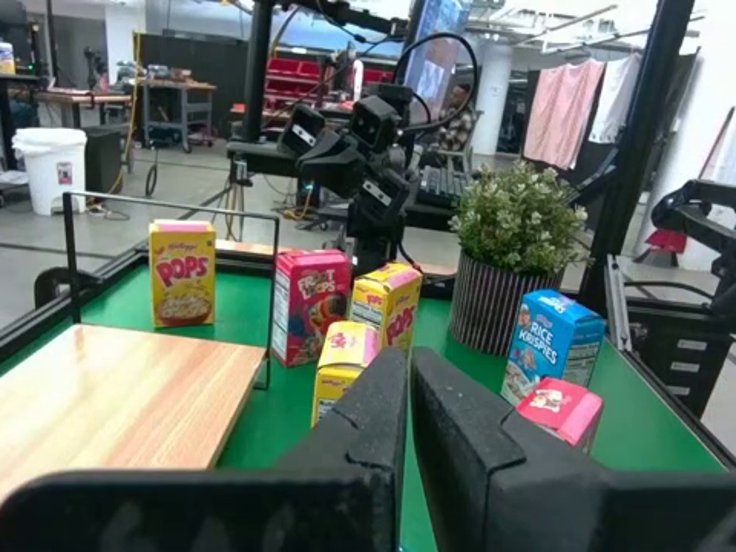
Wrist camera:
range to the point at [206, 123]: 532 centimeters
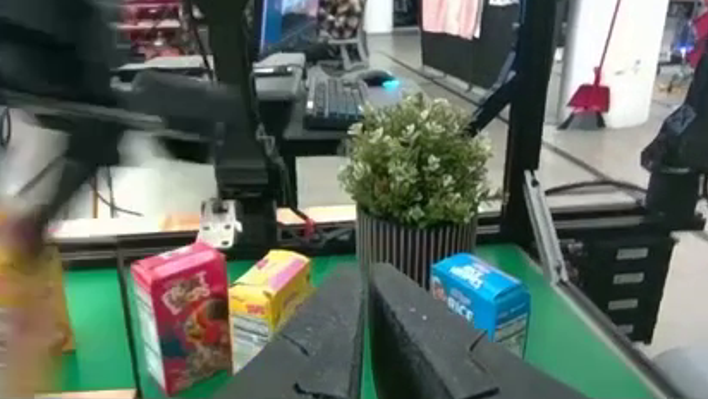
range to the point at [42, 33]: 22 centimeters
